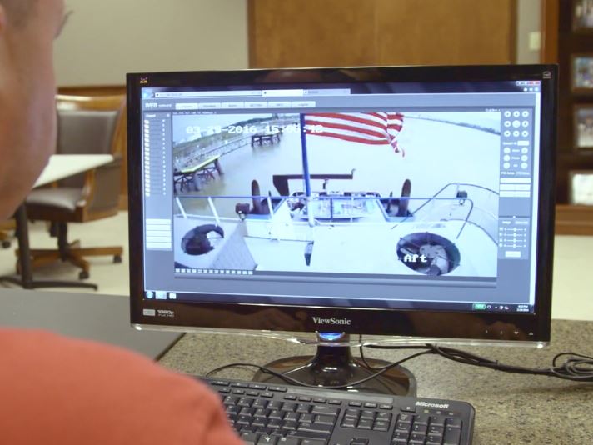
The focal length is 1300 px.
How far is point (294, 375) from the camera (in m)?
1.605
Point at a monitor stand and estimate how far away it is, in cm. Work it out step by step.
Location: (341, 372)
Opposite edges: (258, 372), (416, 382)
Size in the image = √((416 − 258)² + (382 − 372)²) = 158 px
Physical size ≈ 19.6 cm
Depth = focal length × physical size ÷ size in the image = 1300 × 19.6 ÷ 158 = 161.3 cm
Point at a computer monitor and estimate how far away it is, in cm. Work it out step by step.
Location: (343, 208)
Opposite edges: (130, 205), (553, 212)
Size in the image = √((553 − 130)² + (212 − 205)²) = 423 px
Physical size ≈ 49.7 cm
Depth = focal length × physical size ÷ size in the image = 1300 × 49.7 ÷ 423 = 152.7 cm
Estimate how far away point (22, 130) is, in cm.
103.2
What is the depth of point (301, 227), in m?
1.534
